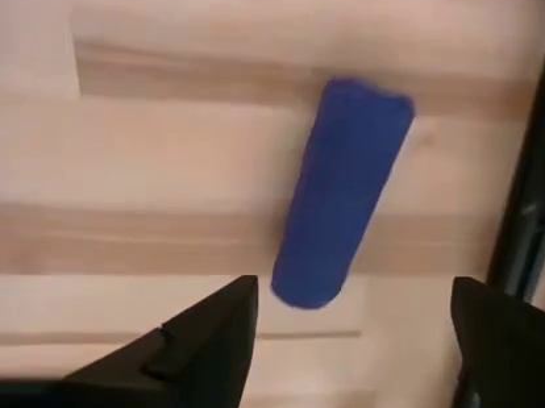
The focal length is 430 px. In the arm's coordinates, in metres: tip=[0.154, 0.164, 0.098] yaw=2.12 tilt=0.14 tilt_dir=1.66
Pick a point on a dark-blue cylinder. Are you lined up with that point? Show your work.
Dark-blue cylinder: pixel (341, 190)
Going straight down, the gripper lands at: (314, 181)
Gap right in the picture ≈ 0.011 m
Gap up in the picture ≈ -0.003 m
Picture right, in the arm's axes = (cos(yaw), sin(yaw)) = (cos(2.12), sin(2.12)) = (-0.522, 0.853)
Picture up, in the arm's axes = (-sin(yaw), cos(yaw)) = (-0.853, -0.522)
Move = gap right × picture right + gap up × picture up = 0.011 × (-0.522, 0.853) + (-0.003) × (-0.853, -0.522) = (-0.003, 0.011) m
Goal = tip + move = (0.154, 0.164) + (-0.003, 0.011) = (0.151, 0.175) m
Distance to move = √((-0.003)² + 0.011²) = 0.011 m
Lined up (within 0.02 m)? 0.011 < 0.02, so yes
